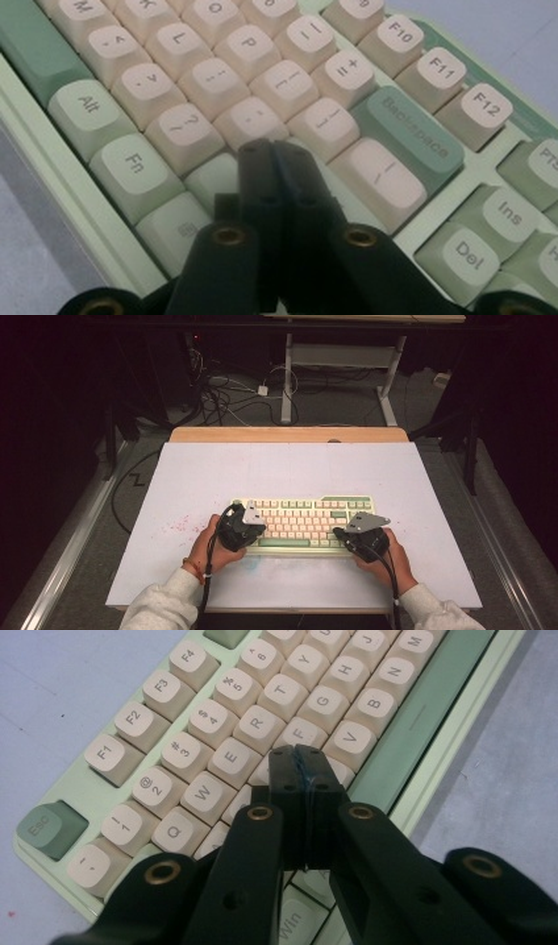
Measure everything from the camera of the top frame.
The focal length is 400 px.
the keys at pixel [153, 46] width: 0.016 meters.
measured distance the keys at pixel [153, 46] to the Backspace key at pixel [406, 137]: 0.086 meters.
